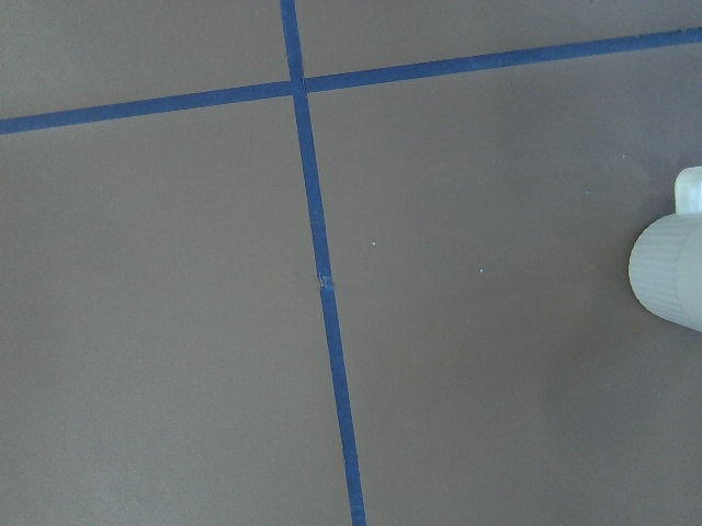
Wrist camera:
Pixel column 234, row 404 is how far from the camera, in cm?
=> 36.1 cm or so.
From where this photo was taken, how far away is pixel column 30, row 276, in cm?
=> Around 35.3 cm.
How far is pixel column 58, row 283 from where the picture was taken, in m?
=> Roughly 0.353 m from the viewpoint.
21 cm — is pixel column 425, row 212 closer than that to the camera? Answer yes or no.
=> no
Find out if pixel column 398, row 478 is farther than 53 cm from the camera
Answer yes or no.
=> no
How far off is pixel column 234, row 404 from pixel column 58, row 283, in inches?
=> Approximately 5.8 in.
